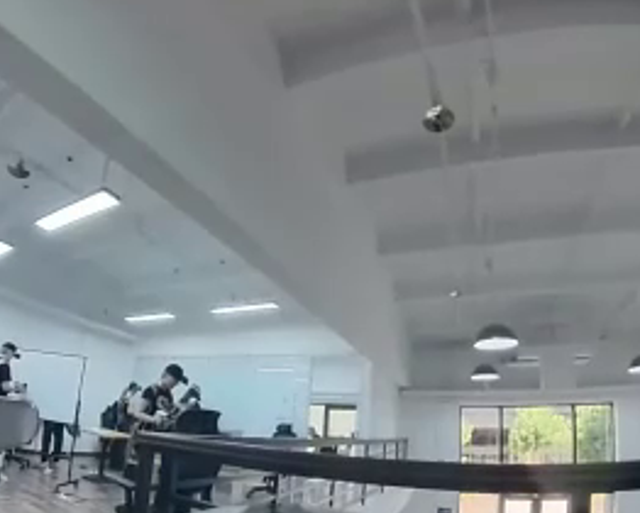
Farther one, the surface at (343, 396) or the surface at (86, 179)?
The surface at (343, 396).
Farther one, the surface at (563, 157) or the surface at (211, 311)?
The surface at (211, 311).
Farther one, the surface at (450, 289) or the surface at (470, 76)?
The surface at (450, 289).
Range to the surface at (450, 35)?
2.42 m.
